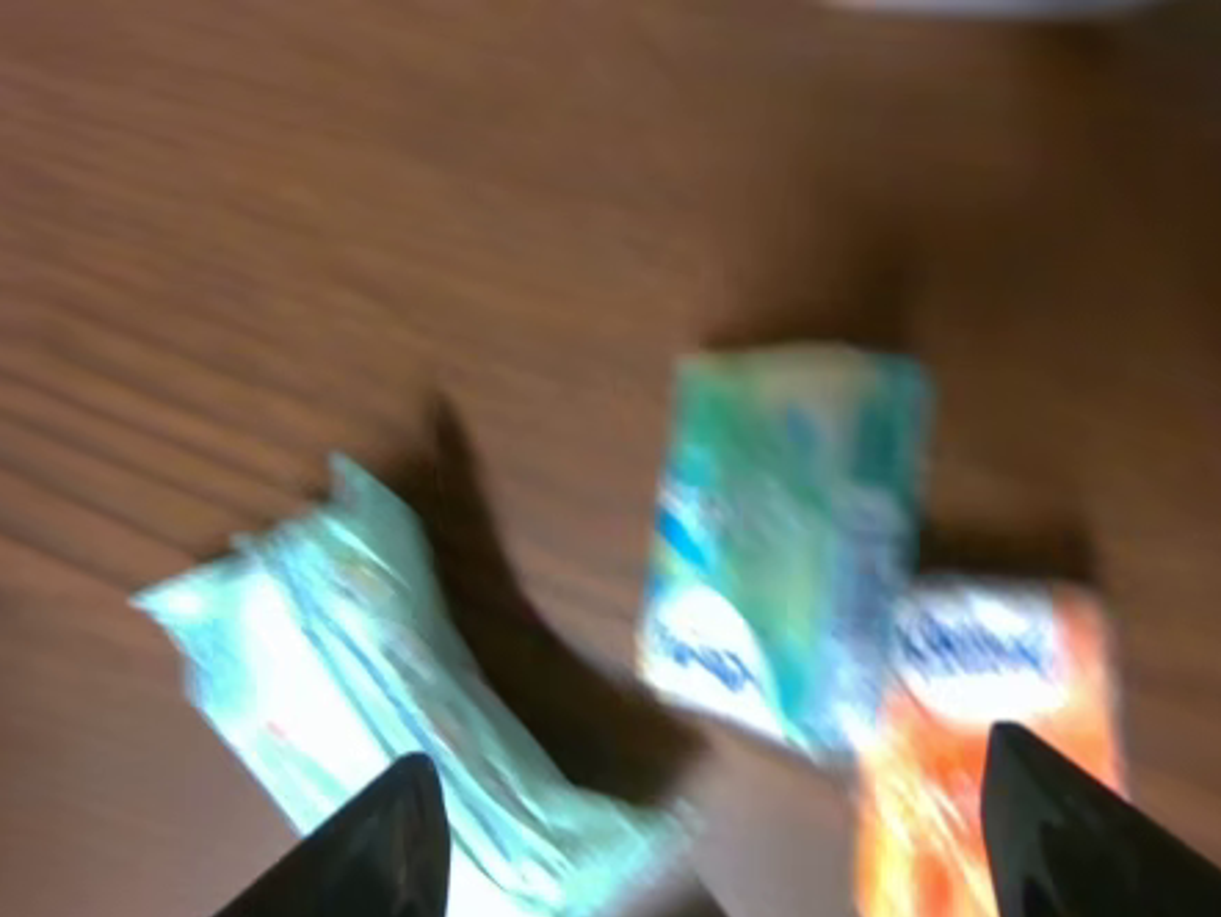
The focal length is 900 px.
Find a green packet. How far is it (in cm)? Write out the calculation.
Pixel: (332, 680)
Endpoints: (296, 825), (477, 671)
Size in the image = √((477 − 296)² + (825 − 671)²) = 238 px
Actual size ≈ 5.4 cm
Distance = focal length × actual size ÷ size in the image = 900 × 5.4 ÷ 238 = 20.4 cm
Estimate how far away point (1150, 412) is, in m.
0.210
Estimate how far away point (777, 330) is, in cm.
21.7
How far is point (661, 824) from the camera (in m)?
0.191
